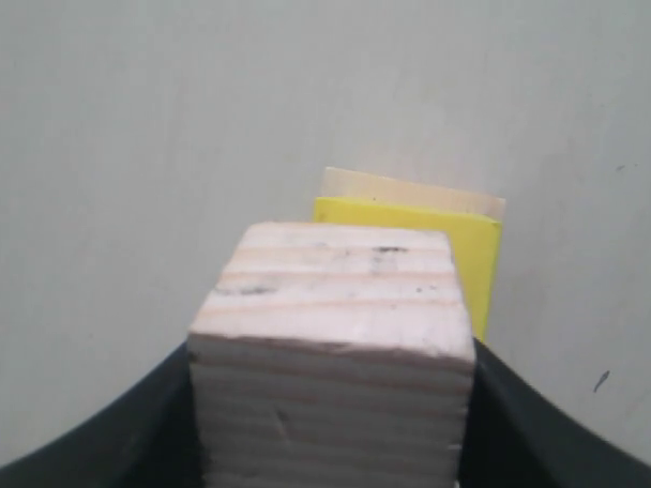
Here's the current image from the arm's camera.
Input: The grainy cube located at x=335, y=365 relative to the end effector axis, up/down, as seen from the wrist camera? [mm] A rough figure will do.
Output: In the wrist camera image, the vertical offset of the grainy cube located at x=335, y=365 from the gripper's pointing line is 23mm up.
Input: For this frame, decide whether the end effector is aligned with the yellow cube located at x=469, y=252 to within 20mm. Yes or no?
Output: No
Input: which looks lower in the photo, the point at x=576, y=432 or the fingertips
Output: The point at x=576, y=432 is lower in the photo.
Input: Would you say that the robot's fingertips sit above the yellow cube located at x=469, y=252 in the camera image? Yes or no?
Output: No.
